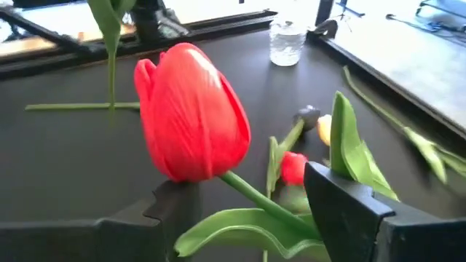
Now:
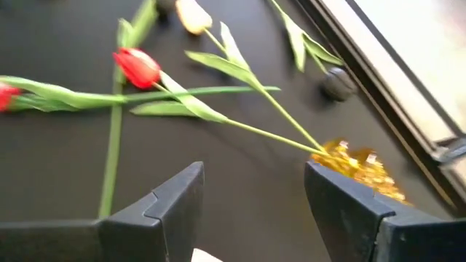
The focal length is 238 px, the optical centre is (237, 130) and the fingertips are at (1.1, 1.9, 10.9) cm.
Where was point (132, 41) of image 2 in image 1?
[280, 155]
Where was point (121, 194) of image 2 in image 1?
out of view
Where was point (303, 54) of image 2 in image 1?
[440, 163]
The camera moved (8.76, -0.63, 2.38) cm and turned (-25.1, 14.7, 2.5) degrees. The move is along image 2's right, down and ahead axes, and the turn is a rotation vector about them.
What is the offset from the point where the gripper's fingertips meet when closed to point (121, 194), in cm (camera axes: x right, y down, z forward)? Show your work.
In image 1: out of view, so can't triangulate
Estimated depth ≈ 23.8 cm
Right of the camera ≈ -11.8 cm
Down from the camera ≈ 6.5 cm
From the fingertips = (right, down, depth) − fingertips = (-11.8, 6.5, 23.8) − (1.1, 1.9, 10.9) = (-12.9, 4.6, 12.9) cm
Would the fingertips close on that exact spot? no
